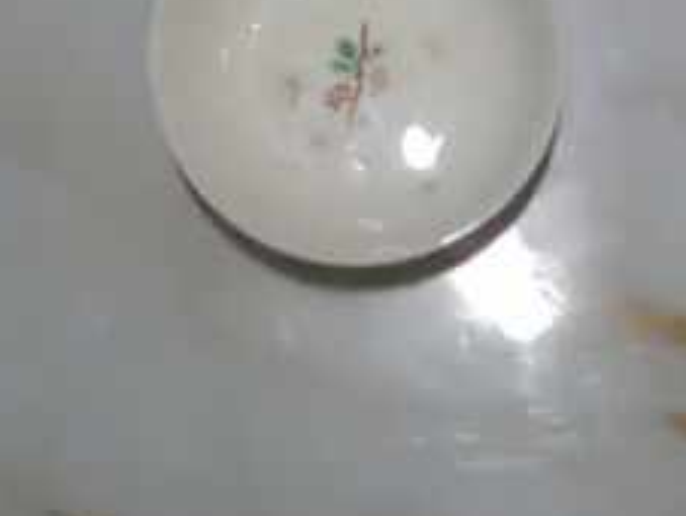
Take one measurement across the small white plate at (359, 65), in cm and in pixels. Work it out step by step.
Physical size ~ 10.1 cm
Opposite edges: (153, 72), (563, 72)
Size in pixels = 563 - 153 = 410 px
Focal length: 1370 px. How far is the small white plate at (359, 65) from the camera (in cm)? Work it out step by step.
Depth = focal length * physical size / size in pixels = 1370 * 10.1 / 410 = 33.7 cm
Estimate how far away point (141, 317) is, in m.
0.35
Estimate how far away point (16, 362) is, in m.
0.35
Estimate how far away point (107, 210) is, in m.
0.35
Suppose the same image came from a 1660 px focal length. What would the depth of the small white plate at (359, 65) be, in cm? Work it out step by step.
Depth = focal length * physical size / size in pixels = 1660 * 10.1 / 410 = 40.9 cm
